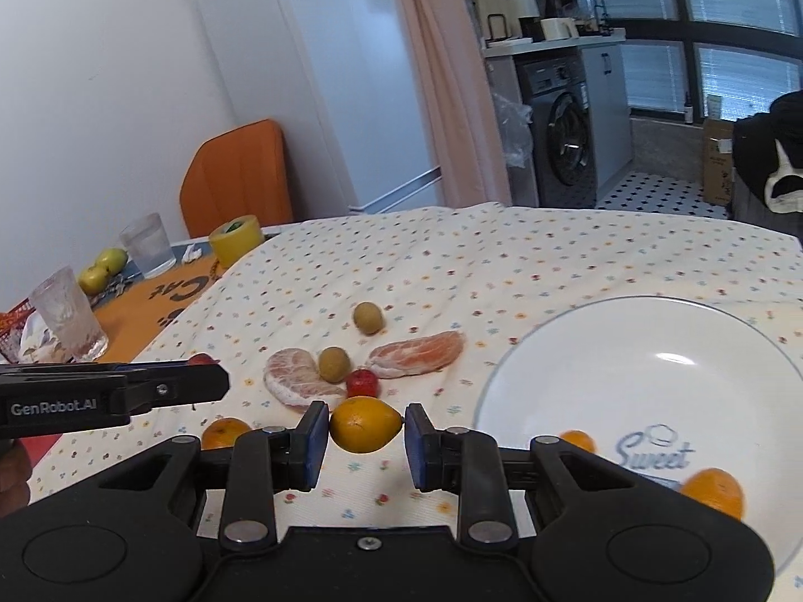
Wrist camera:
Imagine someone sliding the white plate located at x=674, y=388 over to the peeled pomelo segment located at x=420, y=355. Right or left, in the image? left
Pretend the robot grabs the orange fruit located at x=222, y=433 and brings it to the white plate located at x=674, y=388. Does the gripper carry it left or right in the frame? right
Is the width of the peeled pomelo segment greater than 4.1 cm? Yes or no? no
